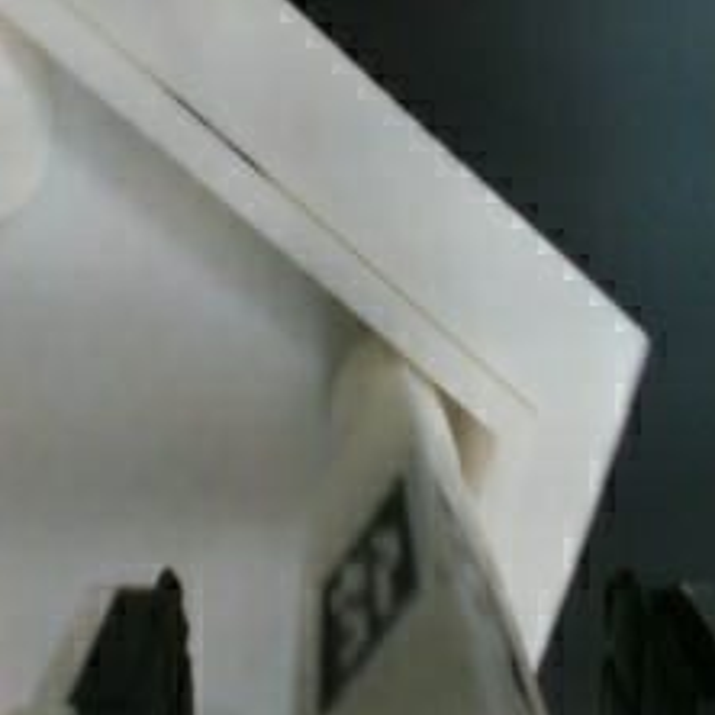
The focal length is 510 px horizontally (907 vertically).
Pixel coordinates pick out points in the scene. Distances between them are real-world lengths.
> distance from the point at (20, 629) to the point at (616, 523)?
roughly 18.4cm
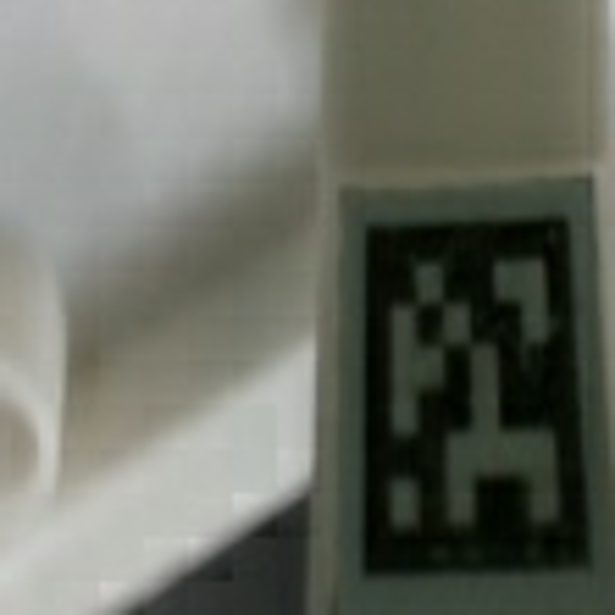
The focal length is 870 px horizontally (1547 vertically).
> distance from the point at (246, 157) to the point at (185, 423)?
roughly 3.9cm
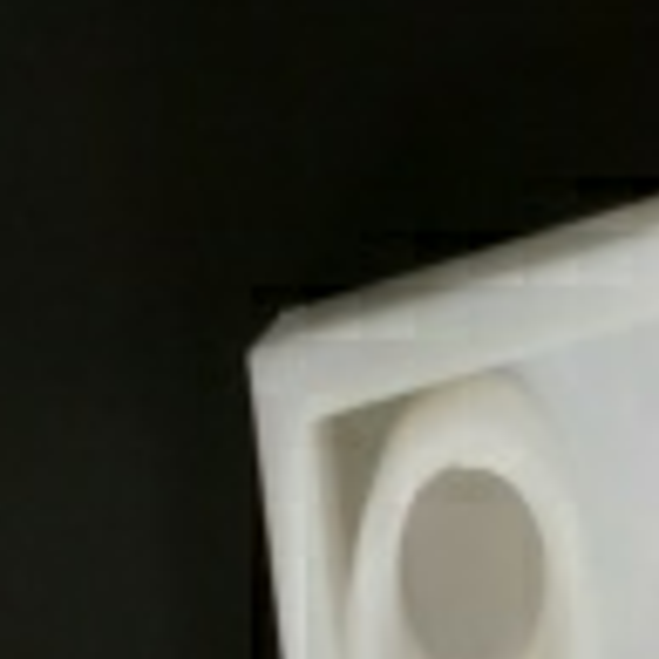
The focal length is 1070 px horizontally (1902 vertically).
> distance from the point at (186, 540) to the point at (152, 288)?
roughly 2.3cm
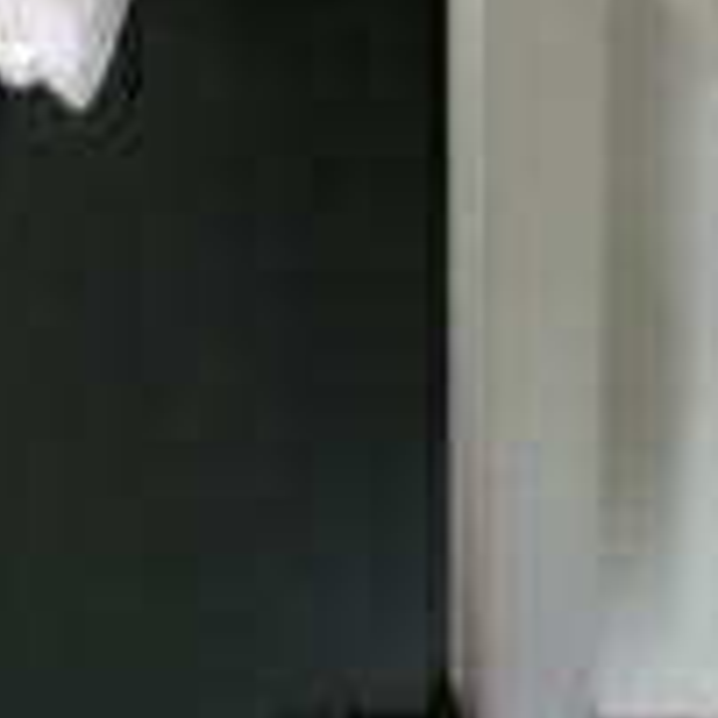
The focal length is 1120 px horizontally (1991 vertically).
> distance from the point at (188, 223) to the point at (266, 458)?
roughly 2.4cm
